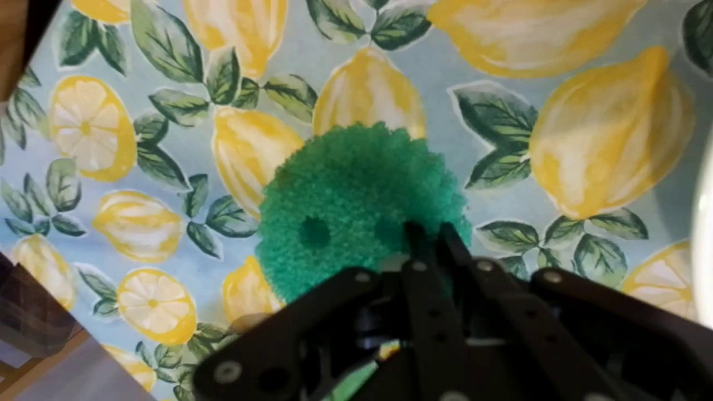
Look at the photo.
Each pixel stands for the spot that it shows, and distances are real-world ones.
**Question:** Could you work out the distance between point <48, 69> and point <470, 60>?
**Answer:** They're about 28.5 cm apart.

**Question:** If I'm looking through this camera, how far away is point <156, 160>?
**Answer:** Somewhere near 28.9 cm.

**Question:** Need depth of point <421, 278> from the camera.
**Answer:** Roughly 12.0 cm.

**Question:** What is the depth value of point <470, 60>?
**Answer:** It's 21.3 cm away.

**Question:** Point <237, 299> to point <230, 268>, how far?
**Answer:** My estimate is 2.8 cm.

